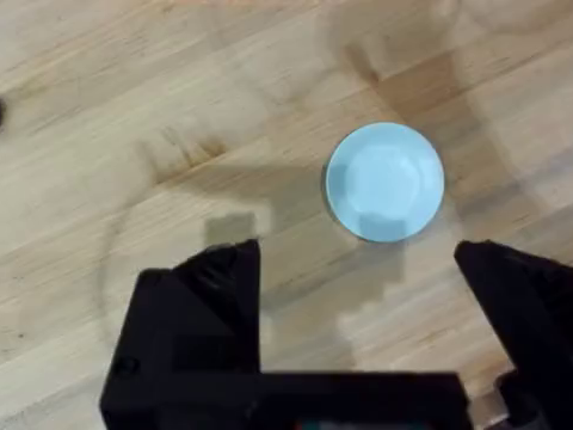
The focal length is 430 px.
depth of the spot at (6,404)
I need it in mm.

395 mm

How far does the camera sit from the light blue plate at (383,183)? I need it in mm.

429 mm

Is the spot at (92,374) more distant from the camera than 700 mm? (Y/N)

N

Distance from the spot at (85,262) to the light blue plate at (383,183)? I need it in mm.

296 mm

